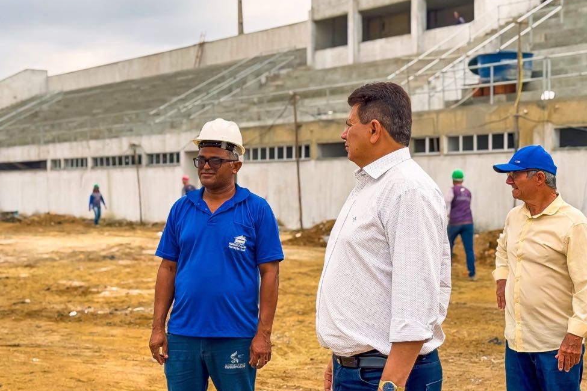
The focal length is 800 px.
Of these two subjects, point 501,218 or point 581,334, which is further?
point 501,218

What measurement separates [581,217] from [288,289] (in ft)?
30.3

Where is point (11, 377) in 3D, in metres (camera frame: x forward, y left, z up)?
(7.33, 2.59, -1.67)

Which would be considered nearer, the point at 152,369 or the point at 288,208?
the point at 152,369

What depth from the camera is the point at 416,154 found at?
67.9 ft

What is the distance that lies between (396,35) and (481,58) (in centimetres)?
1294

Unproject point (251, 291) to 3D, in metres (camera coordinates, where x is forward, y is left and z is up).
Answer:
(4.31, 0.23, -0.52)

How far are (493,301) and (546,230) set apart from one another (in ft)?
25.3

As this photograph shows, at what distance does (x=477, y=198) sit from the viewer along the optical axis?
1933 centimetres

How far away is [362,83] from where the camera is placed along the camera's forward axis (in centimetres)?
2644

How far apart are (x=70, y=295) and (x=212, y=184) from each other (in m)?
9.52

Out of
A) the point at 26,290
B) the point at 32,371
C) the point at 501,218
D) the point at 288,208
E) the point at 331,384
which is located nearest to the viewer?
the point at 331,384

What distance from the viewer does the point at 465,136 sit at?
19.6 metres

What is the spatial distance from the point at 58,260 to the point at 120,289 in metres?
5.27

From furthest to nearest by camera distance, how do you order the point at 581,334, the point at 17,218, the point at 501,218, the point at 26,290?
the point at 17,218 → the point at 501,218 → the point at 26,290 → the point at 581,334

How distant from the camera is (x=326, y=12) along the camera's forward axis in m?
33.4

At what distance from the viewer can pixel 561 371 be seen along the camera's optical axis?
13.7 feet

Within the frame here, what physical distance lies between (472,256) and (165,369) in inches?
405

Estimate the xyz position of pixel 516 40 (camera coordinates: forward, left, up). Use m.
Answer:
(23.47, -6.58, 4.58)

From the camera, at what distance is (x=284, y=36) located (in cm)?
3905

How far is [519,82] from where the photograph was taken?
17.8 meters

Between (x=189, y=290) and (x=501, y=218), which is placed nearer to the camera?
(x=189, y=290)

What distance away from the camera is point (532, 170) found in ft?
14.5
